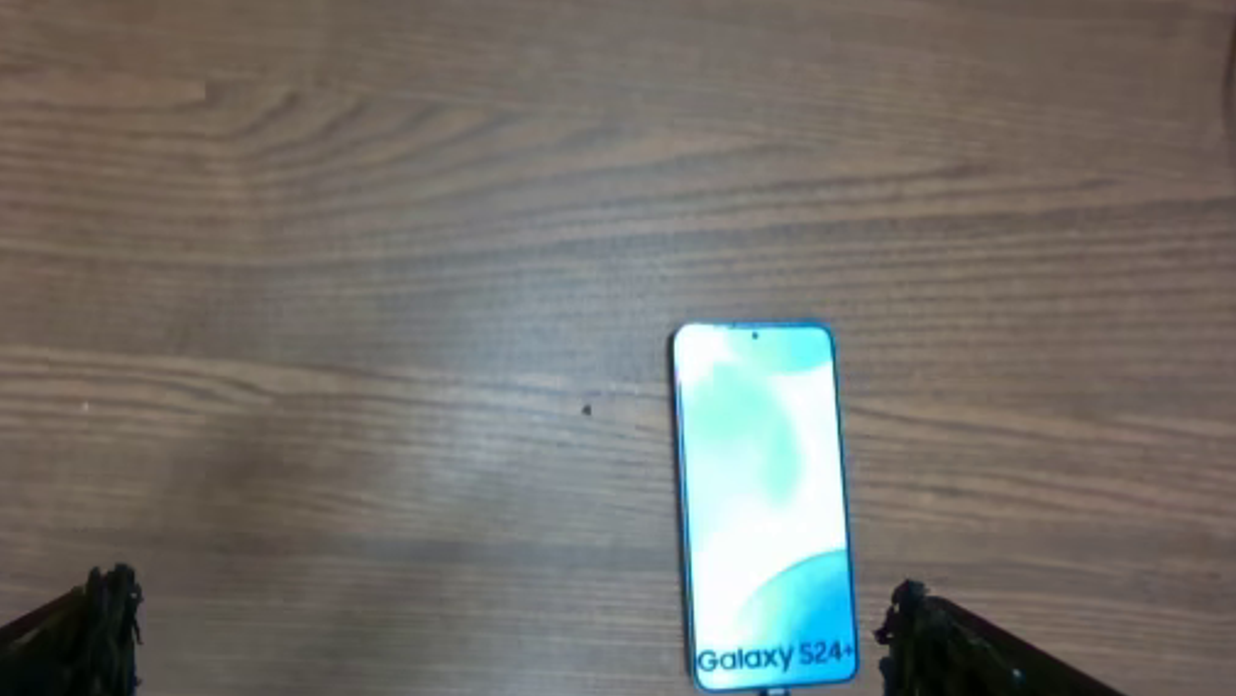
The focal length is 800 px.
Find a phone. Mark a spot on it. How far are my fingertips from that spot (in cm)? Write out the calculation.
Where the fingertips would meet: at (512, 630), depth ≈ 9.5 cm
Phone: at (758, 428), depth ≈ 35.0 cm
Forward = object depth − fingertip depth = 35.0 − 9.5 = 25.5 cm
Right of the fingertips ≈ 10.6 cm
Down from the fingertips ≈ 0.1 cm
Straight-line distance = √(forward² + right² + down²) = √(25.5² + 10.6² + 0.1²) = 27.6 cm
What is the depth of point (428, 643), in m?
0.330
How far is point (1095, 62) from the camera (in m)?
0.403
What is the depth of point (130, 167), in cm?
34.0
